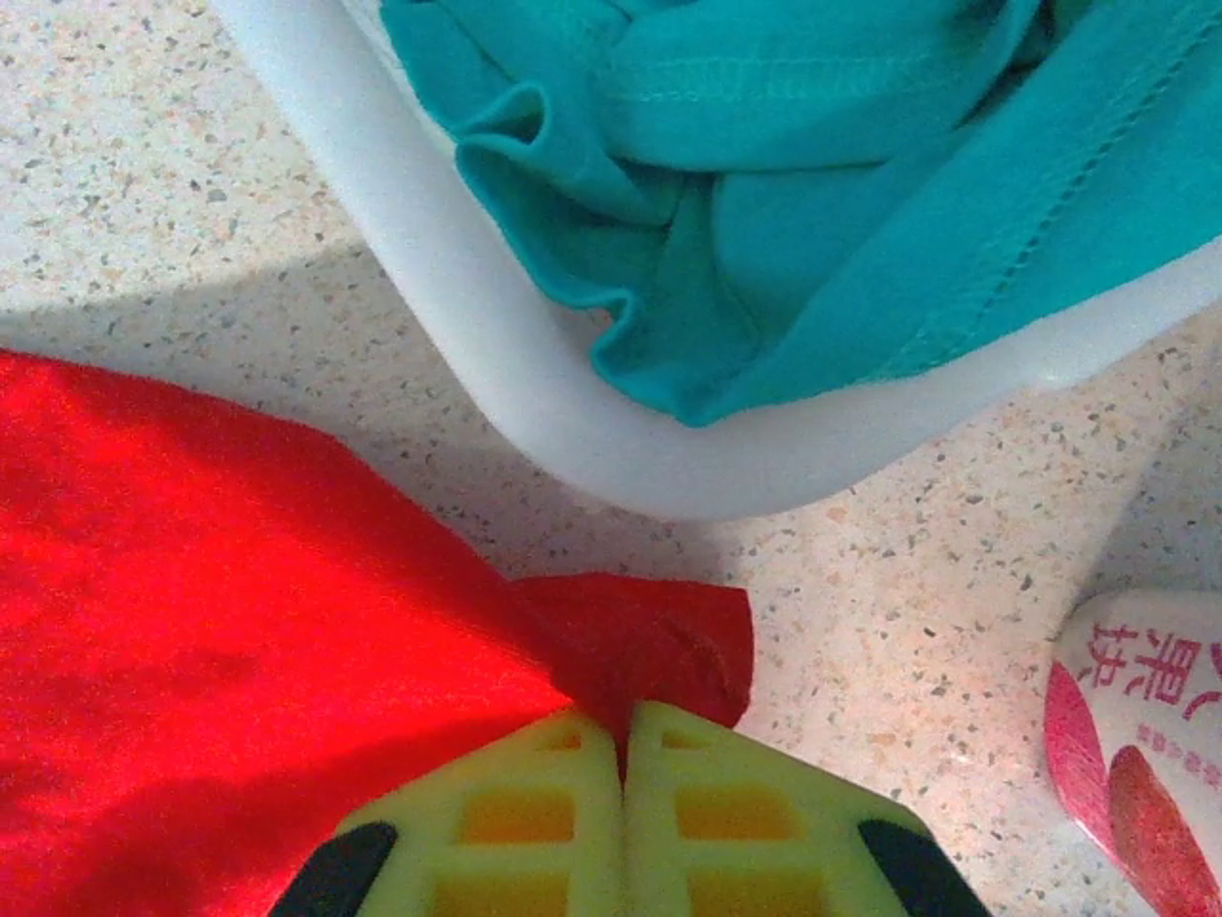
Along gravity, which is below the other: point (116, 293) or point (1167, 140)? Point (116, 293)
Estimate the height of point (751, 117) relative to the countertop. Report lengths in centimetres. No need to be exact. 8cm
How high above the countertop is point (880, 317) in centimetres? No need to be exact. 12cm
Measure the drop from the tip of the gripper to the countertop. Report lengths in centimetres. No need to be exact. 11cm
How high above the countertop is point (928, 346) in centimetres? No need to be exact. 12cm
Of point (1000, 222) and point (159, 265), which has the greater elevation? Point (1000, 222)
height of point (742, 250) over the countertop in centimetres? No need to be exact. 8cm
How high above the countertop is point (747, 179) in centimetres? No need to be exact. 8cm
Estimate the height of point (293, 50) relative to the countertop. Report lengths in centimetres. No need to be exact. 10cm
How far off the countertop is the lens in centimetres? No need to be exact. 20cm
